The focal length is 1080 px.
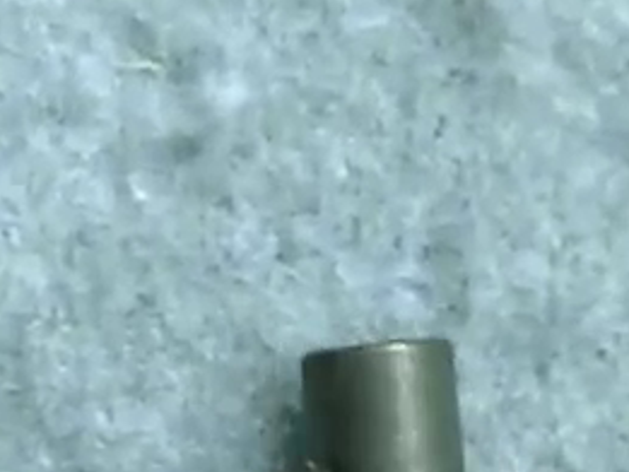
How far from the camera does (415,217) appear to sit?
136 millimetres

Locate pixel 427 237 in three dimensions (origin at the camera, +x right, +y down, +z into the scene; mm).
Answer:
(14, 0, 136)

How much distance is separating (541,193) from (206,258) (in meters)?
0.043

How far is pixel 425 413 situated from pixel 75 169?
0.057 meters

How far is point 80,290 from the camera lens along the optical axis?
0.141m

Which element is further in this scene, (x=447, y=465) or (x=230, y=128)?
(x=230, y=128)

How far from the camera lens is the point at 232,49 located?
143 mm

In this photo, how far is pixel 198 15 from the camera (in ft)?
0.474

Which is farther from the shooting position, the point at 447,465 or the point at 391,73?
the point at 391,73

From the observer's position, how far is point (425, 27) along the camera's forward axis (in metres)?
0.140

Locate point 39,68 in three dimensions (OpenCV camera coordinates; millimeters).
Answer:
(-35, -21, 146)

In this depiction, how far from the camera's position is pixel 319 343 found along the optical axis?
0.136 m

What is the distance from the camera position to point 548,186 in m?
0.134

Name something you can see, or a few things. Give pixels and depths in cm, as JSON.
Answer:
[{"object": "dark sleeve", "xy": [379, 449], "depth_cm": 11.5}]

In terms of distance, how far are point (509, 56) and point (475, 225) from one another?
0.072 ft

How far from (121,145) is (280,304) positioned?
29 mm

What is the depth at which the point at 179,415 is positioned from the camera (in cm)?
13.7
